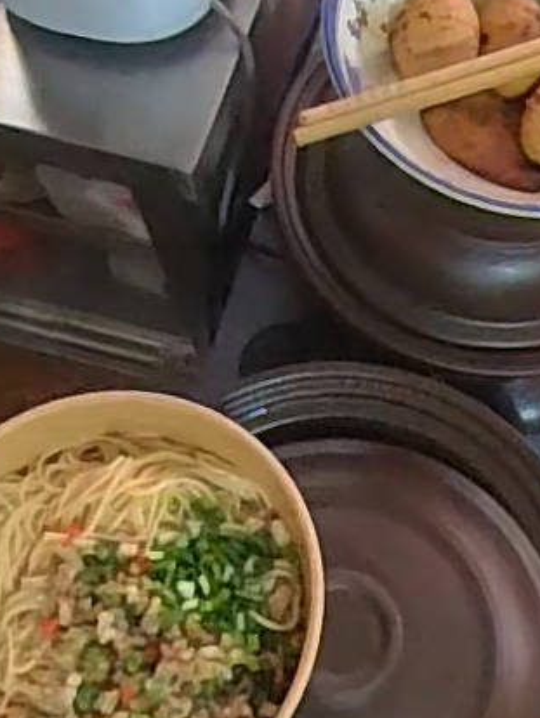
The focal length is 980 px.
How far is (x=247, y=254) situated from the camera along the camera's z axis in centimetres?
77.6

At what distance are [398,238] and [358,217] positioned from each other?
0.082 ft

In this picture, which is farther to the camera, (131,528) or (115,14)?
(115,14)

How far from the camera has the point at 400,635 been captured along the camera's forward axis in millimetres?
419

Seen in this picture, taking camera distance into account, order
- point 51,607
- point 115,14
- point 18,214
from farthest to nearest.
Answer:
point 18,214 → point 115,14 → point 51,607

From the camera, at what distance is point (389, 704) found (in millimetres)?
423

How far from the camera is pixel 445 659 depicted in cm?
42.3

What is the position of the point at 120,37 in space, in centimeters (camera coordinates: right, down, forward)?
(-10.2, -22.2, 67.5)

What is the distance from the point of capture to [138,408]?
365 mm

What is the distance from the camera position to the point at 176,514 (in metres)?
0.359

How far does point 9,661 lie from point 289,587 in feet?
0.328

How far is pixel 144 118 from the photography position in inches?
28.92

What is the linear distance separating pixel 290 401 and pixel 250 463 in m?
0.161

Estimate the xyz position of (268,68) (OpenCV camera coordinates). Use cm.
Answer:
(-0.1, -30.7, 102.0)

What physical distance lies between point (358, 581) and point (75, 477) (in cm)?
13.9

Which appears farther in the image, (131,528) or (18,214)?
(18,214)

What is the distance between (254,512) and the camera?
0.368 meters

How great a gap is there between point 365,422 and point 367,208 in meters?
0.116

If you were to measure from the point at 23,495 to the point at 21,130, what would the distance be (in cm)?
37.7

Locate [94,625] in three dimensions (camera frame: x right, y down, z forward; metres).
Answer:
(-0.058, 0.089, 0.340)

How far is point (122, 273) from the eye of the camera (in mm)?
1216

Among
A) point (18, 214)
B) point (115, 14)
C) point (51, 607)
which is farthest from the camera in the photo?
point (18, 214)

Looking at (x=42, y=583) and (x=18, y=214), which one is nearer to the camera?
(x=42, y=583)
